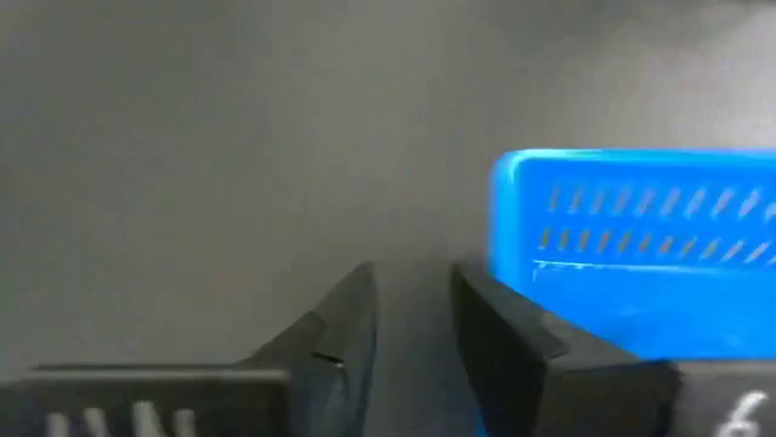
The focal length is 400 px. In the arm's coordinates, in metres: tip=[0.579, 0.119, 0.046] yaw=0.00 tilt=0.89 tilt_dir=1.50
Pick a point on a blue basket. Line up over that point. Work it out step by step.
Blue basket: at (632, 232)
Spot straight below the gripper: (404, 323)
Error right in the image ≈ 0.072 m
Error up in the image ≈ 0.023 m
Image right, in the arm's axes = (cos(yaw), sin(yaw)) = (cos(0.00), sin(0.00)) = (1.000, 0.000)
Image up, in the arm's axes = (-sin(yaw), cos(yaw)) = (0.000, 1.000)
Move = error right * image right + error up * image up = 0.072 * (1.000, 0.000) + 0.023 * (0.000, 1.000) = (0.072, 0.023) m
Target = tip + move = (0.579, 0.119) + (0.072, 0.023) = (0.651, 0.142) m
Distance to move = sqrt(0.072^2 + 0.023^2) = 0.076 m
Already lined up (within 0.02 m)? 0.076 >= 0.02, so no
